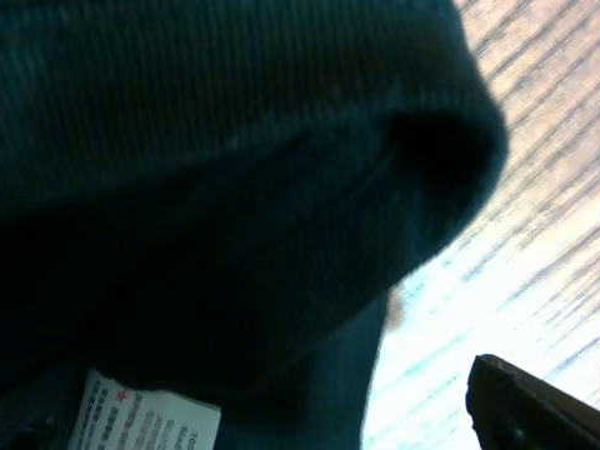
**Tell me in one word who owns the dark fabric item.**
Unknown

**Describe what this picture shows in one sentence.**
A close-up of dark ribbed fabric with a white printed tag, lying on a light wood-grain surface, with a black object at the right edge.

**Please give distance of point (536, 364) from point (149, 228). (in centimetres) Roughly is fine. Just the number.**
12

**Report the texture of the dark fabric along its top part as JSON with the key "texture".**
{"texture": "ribbed"}

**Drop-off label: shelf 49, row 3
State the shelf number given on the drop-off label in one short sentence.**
The shelf number is 49.

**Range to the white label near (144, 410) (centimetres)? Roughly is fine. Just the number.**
10

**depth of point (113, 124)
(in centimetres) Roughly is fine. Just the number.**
8

